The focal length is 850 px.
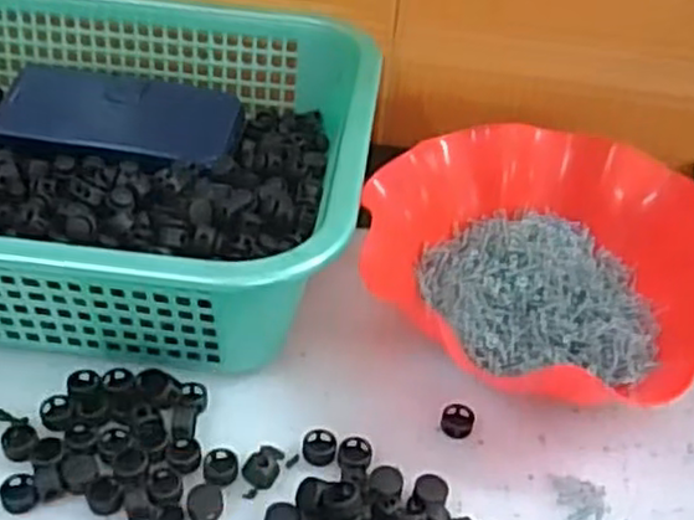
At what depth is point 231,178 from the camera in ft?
1.820

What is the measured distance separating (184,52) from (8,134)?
0.138 meters

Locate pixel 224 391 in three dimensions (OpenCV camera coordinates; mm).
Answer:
(-67, 71, 464)

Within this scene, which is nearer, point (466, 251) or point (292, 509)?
point (292, 509)

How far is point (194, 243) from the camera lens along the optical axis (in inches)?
18.62

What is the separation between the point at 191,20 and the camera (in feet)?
2.036

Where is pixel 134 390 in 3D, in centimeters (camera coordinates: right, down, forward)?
(-11.0, 6.8, 44.6)

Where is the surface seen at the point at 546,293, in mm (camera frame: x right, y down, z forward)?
(119, 20, 505)

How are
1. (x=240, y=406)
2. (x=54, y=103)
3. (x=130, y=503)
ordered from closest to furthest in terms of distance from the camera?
1. (x=130, y=503)
2. (x=240, y=406)
3. (x=54, y=103)

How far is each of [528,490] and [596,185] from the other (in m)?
0.228

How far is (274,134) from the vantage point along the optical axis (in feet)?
1.982

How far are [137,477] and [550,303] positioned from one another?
251 millimetres

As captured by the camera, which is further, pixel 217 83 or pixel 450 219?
pixel 217 83

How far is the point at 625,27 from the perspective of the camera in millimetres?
605

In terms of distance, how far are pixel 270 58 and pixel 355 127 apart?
6.21 inches

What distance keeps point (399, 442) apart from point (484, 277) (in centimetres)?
11.9

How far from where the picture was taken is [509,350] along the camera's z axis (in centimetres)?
48.1

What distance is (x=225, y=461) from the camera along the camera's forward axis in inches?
16.67

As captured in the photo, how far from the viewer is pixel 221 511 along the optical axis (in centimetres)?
40.7

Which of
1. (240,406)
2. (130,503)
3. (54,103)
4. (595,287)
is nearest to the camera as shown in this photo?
(130,503)

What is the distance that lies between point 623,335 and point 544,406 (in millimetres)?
60

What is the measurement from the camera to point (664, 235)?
0.546 metres

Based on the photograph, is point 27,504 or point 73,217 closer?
point 27,504
